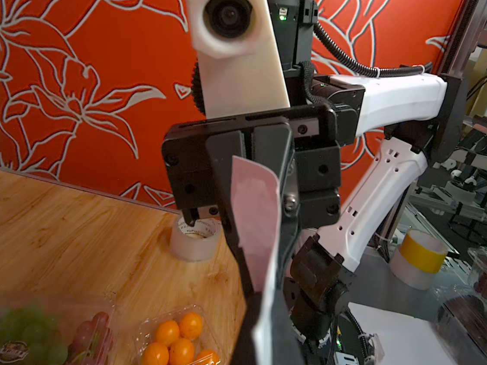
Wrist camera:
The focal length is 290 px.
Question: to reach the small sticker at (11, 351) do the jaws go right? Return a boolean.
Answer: False

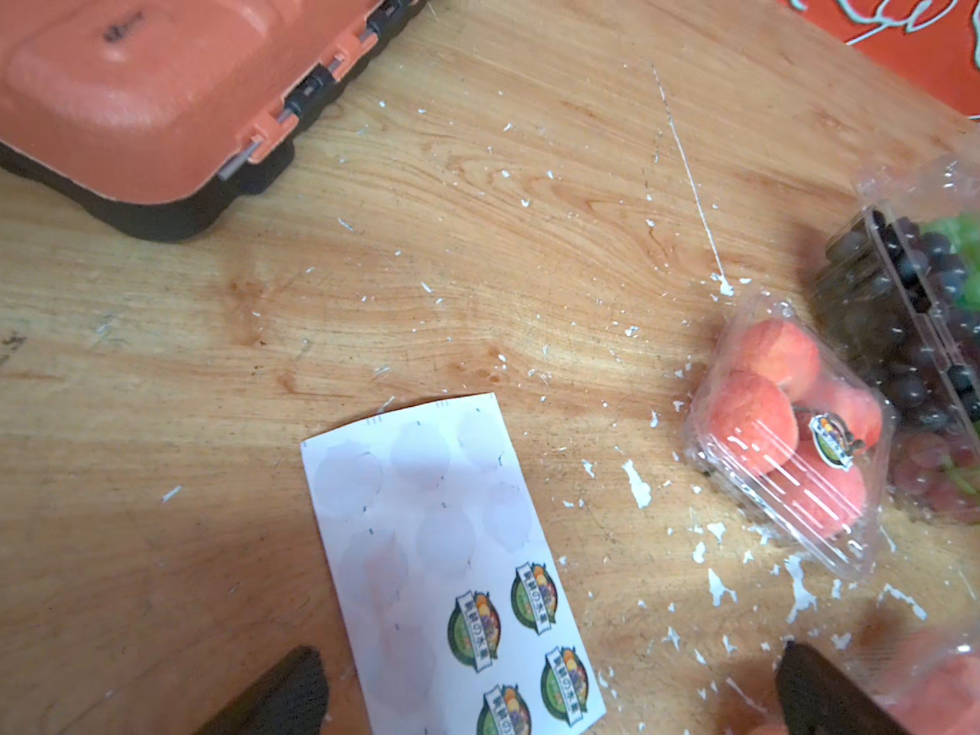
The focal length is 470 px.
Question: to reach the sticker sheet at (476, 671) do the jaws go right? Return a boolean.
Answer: False

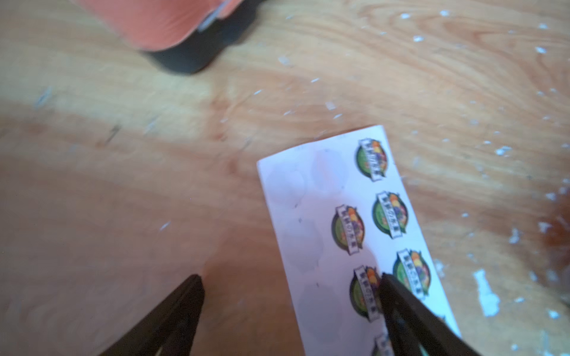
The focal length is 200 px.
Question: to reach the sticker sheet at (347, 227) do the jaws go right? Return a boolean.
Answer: True

